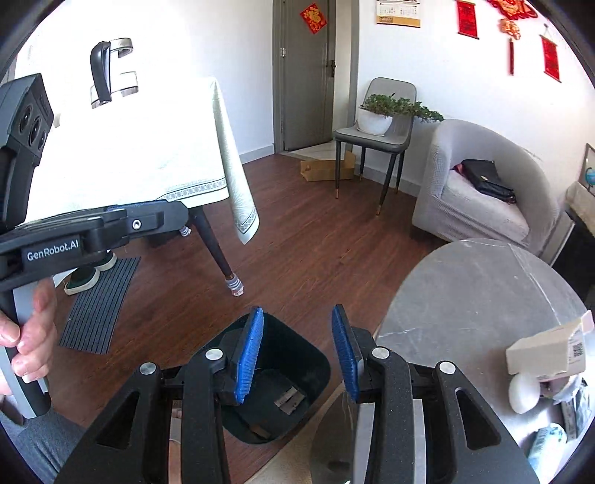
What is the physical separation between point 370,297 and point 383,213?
67.3cm

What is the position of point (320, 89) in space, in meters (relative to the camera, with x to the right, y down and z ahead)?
(0.266, -1.811, 2.090)

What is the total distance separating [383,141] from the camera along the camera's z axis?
3.456ft

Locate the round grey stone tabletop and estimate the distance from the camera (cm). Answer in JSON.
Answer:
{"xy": [476, 298], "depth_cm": 18.0}

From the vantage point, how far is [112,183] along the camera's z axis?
0.312 meters

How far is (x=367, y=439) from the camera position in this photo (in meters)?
0.100

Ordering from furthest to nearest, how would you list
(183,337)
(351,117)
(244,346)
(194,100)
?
(351,117), (183,337), (194,100), (244,346)

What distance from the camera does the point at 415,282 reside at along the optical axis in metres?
0.200

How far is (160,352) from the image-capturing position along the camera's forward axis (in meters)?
0.626

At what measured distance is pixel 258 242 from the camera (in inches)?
42.80

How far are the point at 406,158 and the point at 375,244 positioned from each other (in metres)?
0.795

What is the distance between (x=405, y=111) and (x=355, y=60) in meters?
0.643

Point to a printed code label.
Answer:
(577, 350)

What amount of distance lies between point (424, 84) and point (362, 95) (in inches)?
19.24

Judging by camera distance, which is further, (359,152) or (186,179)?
(359,152)

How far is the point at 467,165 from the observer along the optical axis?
93.4cm

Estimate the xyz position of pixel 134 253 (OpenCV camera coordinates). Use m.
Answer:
(-0.884, 0.014, 1.014)

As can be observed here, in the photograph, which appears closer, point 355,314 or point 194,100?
point 194,100

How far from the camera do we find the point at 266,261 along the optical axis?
3.229 ft
